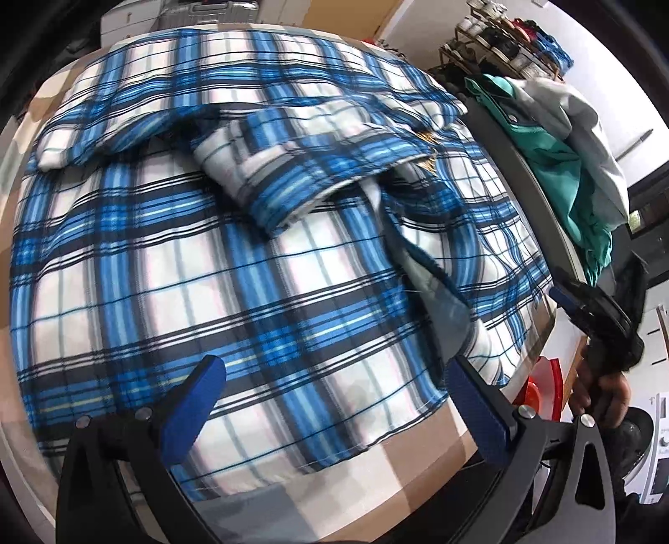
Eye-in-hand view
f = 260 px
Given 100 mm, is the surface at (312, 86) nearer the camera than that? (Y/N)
N.
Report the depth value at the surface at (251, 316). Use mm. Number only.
130
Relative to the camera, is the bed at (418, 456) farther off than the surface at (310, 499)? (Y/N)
Y.
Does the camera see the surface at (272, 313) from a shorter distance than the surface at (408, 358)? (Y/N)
Y.
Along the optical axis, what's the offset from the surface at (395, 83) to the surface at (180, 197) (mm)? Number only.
-138
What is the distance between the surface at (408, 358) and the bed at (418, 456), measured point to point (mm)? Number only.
75
